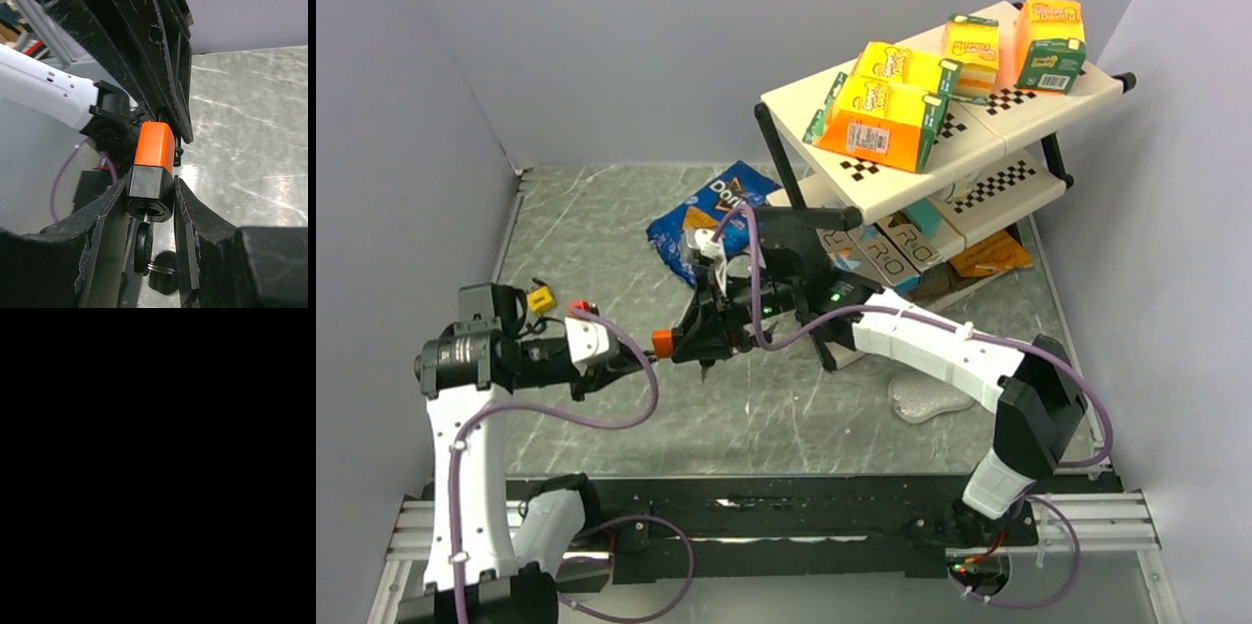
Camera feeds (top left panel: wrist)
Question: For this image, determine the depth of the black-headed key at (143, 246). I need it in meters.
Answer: 0.120 meters

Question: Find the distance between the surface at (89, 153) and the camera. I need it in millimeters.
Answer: 521 millimeters

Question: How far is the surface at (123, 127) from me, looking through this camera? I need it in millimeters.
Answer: 384 millimeters

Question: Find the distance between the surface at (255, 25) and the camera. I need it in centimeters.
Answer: 51.7 centimeters

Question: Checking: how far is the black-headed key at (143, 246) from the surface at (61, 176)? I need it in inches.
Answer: 17.2 inches

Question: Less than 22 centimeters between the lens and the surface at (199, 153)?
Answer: no

